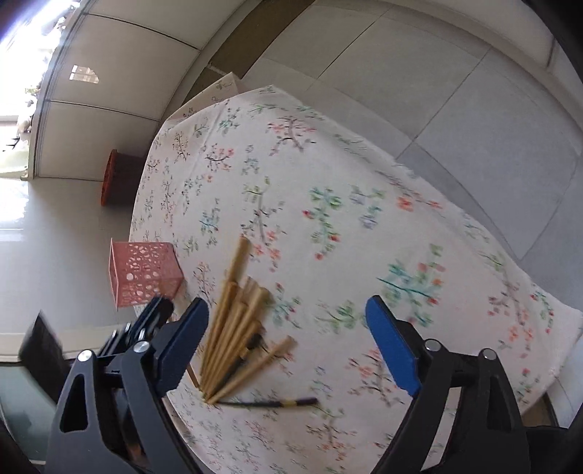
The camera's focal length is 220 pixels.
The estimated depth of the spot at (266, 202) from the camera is 19.7 cm.
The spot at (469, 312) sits 10.0 cm from the camera.
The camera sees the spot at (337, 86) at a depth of 42.2 cm.
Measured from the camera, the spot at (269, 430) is 20.1 cm away.
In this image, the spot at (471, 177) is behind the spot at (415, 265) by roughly 15.4 cm.
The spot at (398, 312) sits 12.9 cm from the camera.
